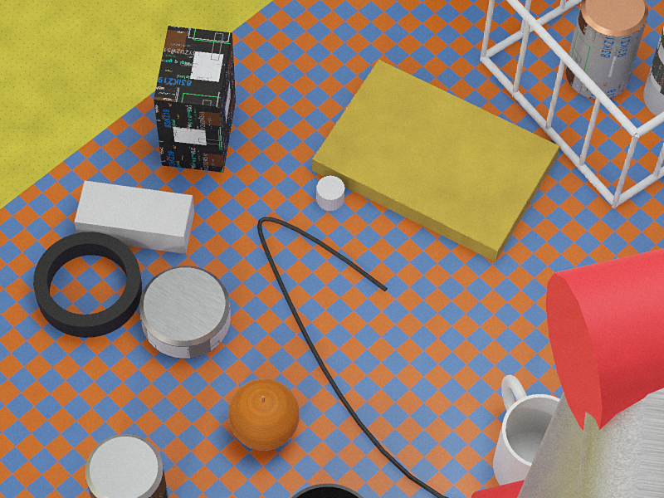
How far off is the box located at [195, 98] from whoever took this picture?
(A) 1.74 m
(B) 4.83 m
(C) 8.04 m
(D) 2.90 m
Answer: A
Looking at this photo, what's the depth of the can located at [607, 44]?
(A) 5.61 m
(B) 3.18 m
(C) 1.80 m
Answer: C
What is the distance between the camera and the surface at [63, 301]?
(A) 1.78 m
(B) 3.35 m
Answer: A
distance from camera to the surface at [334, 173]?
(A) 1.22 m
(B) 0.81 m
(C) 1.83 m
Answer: C
